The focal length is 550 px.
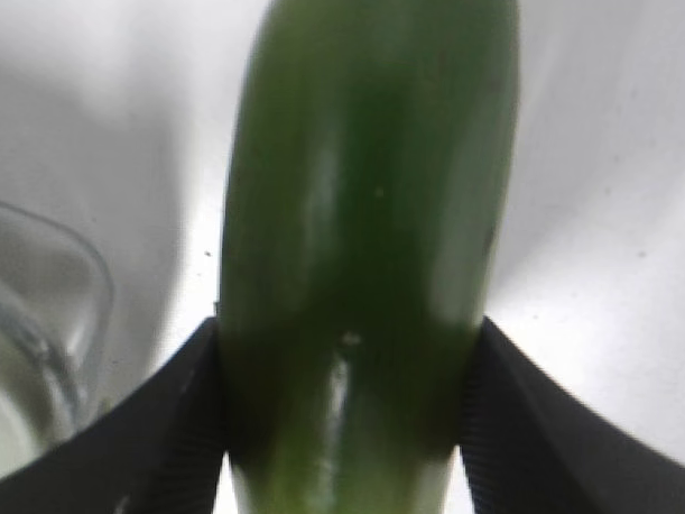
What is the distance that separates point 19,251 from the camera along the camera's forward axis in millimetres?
156

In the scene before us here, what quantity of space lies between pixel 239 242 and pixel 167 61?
0.194ft

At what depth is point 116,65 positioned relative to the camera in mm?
128

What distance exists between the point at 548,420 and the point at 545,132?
0.067 meters

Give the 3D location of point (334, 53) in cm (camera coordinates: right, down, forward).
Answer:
(-0.1, -2.8, 7.6)

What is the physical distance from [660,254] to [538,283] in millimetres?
28

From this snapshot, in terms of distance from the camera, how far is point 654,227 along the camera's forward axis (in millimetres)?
128

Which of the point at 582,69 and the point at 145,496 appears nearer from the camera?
the point at 145,496

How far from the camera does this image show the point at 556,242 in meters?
0.133

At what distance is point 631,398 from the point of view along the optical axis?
0.151 m

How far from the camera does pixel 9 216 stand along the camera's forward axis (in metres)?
0.152

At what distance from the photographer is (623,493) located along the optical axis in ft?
0.202

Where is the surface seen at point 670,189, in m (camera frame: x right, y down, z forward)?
(0.074, -0.015, 0.123)

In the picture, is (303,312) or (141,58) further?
(141,58)

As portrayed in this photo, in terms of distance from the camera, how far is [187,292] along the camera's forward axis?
0.157m

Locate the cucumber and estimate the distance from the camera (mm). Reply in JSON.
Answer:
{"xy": [363, 247], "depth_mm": 81}

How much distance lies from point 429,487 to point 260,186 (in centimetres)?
6.4
